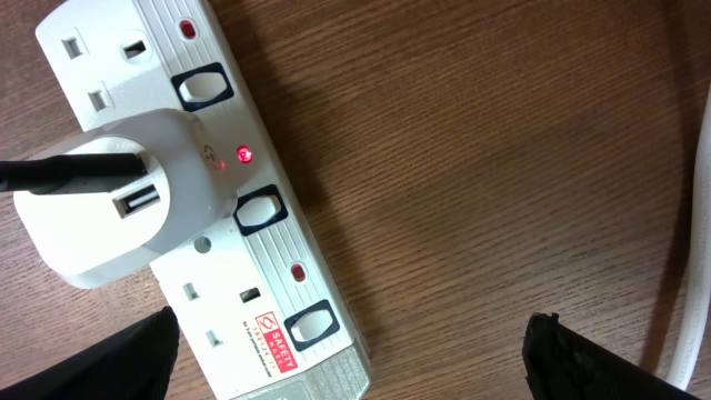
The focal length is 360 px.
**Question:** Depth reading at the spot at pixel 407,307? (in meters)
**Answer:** Approximately 0.173 m

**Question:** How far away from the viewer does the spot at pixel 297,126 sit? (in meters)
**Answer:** Approximately 0.164 m

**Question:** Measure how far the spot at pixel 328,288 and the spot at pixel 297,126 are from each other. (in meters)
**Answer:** Approximately 0.074 m

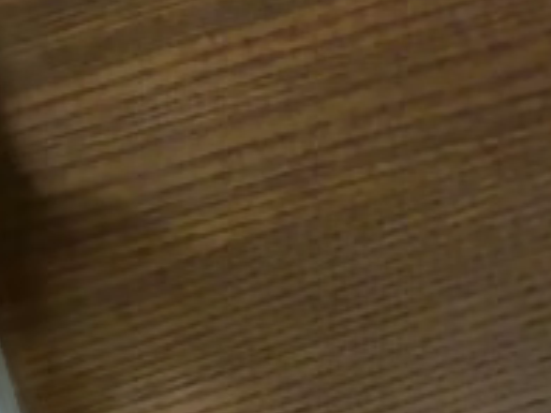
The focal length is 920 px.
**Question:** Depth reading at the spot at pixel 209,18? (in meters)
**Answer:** Approximately 0.160 m

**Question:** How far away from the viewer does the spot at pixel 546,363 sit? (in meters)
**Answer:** Approximately 0.168 m

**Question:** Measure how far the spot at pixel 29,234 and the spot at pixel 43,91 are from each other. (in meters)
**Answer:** Approximately 0.026 m

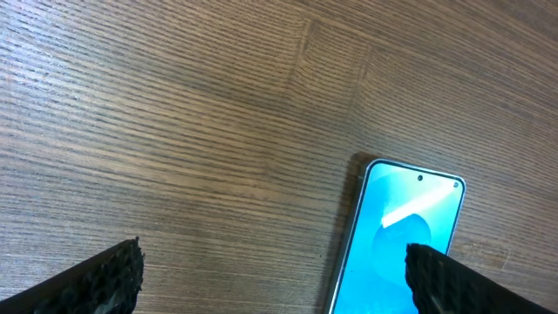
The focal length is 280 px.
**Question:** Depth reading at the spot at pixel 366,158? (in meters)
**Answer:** Approximately 0.158 m

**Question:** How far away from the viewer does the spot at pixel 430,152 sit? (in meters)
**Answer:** Approximately 0.170 m

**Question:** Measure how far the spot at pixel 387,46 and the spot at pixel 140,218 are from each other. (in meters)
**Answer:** Approximately 0.153 m

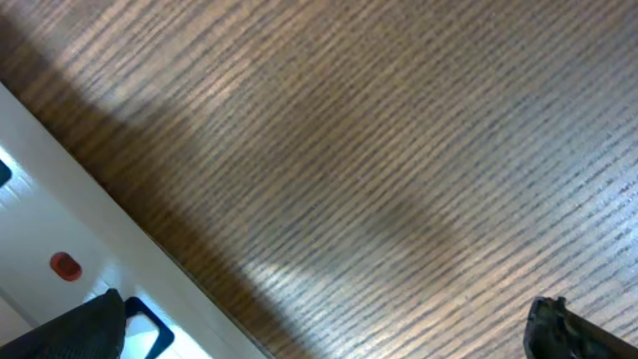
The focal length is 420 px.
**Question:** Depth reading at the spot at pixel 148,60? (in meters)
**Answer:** Approximately 0.105 m

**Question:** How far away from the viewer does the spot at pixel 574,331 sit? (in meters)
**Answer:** Approximately 0.077 m

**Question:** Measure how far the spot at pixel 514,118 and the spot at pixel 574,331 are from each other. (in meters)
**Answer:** Approximately 0.051 m

